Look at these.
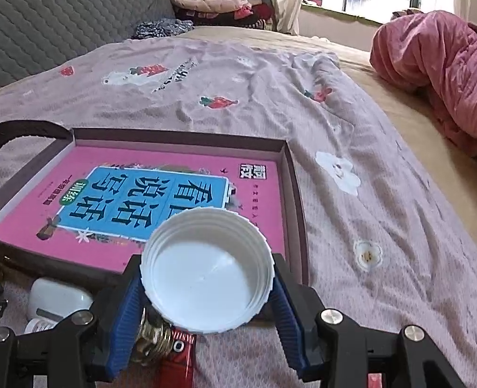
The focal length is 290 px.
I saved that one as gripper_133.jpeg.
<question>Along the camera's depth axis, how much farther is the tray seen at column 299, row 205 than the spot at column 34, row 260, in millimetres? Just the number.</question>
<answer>75</answer>
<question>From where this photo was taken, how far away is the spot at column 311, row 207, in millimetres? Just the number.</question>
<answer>312</answer>
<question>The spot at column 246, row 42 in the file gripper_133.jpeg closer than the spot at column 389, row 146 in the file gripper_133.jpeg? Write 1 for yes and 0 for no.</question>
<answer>0</answer>
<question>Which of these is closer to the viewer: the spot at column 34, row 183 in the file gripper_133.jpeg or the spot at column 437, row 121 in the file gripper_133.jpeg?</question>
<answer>spot at column 34, row 183 in the file gripper_133.jpeg</answer>
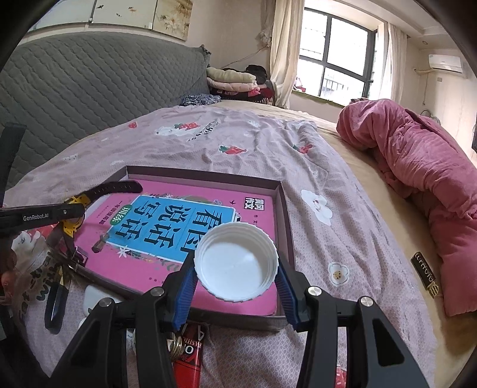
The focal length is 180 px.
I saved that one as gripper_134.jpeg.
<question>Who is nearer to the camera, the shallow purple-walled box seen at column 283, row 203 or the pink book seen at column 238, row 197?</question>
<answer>shallow purple-walled box</answer>
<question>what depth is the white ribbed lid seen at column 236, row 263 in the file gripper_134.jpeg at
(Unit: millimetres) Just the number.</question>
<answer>111</answer>
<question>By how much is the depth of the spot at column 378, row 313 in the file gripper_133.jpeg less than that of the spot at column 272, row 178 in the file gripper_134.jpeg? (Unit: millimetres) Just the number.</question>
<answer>176</answer>
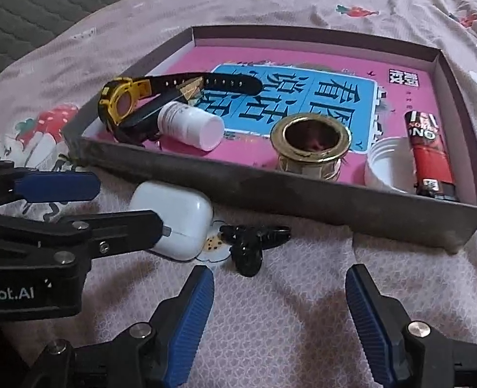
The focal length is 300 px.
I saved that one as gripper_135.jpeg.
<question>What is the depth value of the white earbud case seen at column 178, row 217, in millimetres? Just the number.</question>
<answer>175</answer>
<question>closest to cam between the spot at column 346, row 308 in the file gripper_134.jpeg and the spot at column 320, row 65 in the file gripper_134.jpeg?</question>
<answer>spot at column 346, row 308 in the file gripper_134.jpeg</answer>
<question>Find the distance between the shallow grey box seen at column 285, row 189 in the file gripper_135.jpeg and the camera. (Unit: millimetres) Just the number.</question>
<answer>154</answer>
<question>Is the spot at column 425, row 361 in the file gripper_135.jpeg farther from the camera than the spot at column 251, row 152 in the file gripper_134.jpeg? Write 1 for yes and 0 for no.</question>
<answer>0</answer>
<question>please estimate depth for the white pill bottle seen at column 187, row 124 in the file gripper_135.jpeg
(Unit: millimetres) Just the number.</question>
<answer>200</answer>
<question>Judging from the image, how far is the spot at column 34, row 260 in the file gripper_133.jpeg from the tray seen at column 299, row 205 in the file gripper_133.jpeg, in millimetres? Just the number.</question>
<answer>229</answer>
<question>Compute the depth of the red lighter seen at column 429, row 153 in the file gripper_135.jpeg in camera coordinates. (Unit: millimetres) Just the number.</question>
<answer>141</answer>
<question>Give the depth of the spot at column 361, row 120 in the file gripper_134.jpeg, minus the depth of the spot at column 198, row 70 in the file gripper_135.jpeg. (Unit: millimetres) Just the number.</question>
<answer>297</answer>
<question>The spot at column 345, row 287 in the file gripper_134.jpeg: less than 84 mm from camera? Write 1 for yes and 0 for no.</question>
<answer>0</answer>
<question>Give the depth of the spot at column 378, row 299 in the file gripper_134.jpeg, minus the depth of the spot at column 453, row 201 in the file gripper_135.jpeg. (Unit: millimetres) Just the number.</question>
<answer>45</answer>
